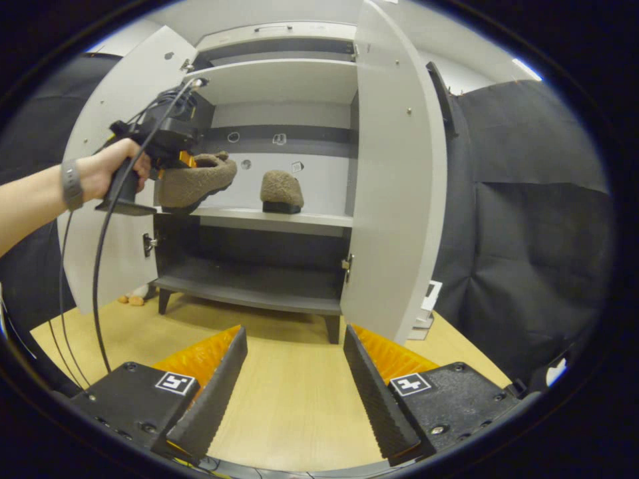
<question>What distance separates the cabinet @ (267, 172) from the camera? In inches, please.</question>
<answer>14.0</answer>
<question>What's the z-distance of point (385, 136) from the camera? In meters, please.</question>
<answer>0.226</answer>
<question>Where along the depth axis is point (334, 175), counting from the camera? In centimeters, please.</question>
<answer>64.5</answer>
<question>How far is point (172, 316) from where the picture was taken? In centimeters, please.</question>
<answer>42.6</answer>
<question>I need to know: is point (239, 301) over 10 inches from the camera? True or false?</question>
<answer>True</answer>
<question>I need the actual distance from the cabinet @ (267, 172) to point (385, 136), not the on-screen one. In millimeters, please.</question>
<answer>218</answer>
